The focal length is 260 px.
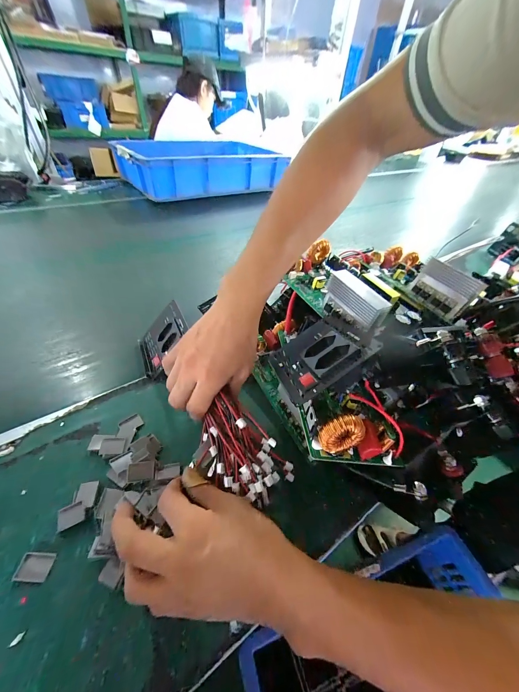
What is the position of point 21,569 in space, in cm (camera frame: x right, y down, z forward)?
(-19.9, 18.7, 21.6)

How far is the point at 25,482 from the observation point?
0.862 ft

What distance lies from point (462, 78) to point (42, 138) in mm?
1462

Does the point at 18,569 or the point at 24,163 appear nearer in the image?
the point at 18,569

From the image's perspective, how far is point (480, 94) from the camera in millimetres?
199

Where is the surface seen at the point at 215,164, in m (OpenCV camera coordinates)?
(-0.152, -0.624, 0.891)

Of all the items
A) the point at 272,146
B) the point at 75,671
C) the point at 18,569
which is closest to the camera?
the point at 75,671

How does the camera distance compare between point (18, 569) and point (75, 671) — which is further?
point (18, 569)

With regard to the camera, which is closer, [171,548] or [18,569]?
[171,548]

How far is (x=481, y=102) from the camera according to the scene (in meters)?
0.201

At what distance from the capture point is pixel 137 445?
28.0 centimetres

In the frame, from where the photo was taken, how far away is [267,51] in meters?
1.417

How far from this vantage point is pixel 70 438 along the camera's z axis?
0.977 feet

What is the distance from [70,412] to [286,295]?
13.13 inches

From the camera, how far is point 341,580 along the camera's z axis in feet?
0.604

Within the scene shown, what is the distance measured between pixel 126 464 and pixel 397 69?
0.456 m

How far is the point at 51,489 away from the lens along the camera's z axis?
260 millimetres

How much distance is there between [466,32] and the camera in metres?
0.188

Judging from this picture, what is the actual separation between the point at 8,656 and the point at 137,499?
11.6cm

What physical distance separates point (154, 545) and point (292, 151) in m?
2.276

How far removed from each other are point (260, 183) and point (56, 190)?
30.44 inches

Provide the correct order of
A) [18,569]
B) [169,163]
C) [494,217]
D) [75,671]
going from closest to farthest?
[75,671] < [18,569] < [169,163] < [494,217]

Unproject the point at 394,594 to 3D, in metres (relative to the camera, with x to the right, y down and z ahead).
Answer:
(0.096, 0.177, 0.184)
